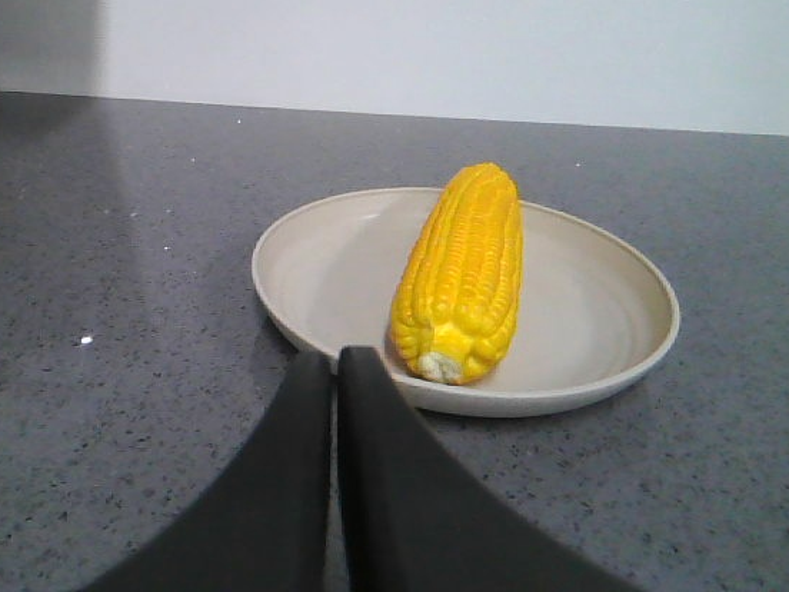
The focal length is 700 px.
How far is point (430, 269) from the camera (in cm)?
31.7
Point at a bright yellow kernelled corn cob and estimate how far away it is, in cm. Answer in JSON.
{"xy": [455, 299], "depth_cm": 29.9}
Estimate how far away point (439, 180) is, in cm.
53.6
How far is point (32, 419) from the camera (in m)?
0.275
